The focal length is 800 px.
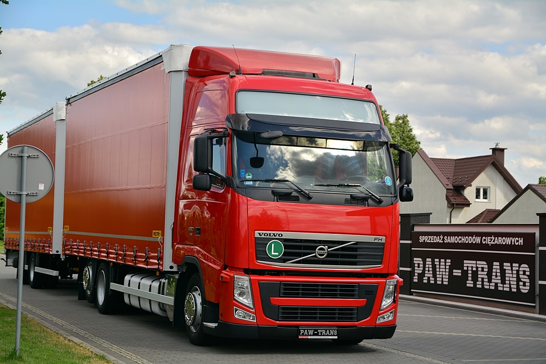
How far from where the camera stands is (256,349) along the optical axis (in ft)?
35.7

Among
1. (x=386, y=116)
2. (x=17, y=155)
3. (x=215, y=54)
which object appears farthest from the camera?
(x=386, y=116)

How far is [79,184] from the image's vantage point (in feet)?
56.7

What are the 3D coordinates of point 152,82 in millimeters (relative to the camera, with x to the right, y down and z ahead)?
(-1969, -1626, 13008)

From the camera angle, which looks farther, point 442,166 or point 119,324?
point 442,166

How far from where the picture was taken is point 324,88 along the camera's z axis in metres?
11.0

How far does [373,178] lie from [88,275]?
27.2 ft

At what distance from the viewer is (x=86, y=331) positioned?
41.5 feet

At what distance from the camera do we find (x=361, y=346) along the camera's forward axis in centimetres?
1147

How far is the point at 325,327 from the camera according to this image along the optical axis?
10219 millimetres

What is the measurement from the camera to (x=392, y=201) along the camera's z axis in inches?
415

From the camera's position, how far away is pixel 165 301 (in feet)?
39.6

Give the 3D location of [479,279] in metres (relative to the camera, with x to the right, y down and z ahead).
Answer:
(4.97, 2.34, 19.16)

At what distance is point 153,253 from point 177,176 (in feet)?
4.61

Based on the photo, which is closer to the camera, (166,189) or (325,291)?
(325,291)

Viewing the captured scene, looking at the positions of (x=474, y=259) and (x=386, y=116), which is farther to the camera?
(x=386, y=116)

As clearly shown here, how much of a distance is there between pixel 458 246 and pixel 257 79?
35.5 ft

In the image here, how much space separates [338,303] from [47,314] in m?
7.26

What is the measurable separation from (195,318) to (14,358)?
8.73ft

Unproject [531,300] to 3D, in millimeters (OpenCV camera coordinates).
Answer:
(5652, 2590, 17375)

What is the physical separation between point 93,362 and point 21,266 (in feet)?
4.75

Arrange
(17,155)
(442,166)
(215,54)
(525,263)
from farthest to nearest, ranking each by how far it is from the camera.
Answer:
(442,166) → (525,263) → (215,54) → (17,155)

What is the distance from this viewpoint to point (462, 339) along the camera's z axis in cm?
1277
